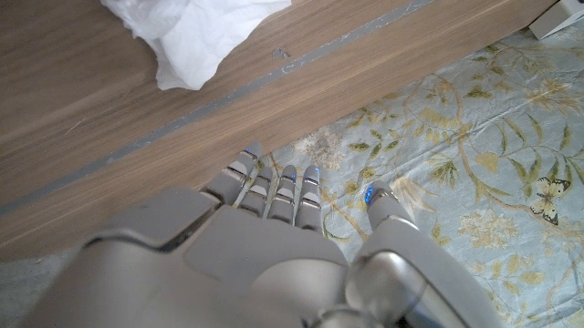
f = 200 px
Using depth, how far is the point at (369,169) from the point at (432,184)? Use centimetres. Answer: 13.1
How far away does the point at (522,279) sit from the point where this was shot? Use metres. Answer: 0.373
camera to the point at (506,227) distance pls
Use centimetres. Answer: 38.8
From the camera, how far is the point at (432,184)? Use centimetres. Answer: 43.1
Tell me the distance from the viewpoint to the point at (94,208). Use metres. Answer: 0.368
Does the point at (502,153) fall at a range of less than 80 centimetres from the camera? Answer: yes
